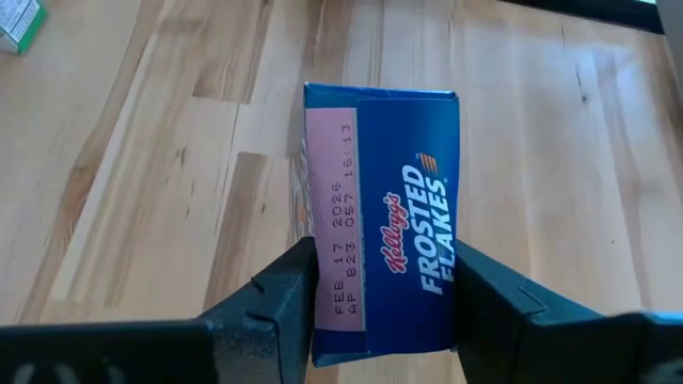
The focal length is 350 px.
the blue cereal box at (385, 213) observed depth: 9 centimeters
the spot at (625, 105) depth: 32 centimeters
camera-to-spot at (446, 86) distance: 30 centimeters
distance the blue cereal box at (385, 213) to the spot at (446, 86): 25 centimeters
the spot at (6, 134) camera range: 23 centimeters
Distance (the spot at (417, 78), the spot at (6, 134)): 30 centimeters
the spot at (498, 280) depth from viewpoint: 7 centimeters
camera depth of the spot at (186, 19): 28 centimeters
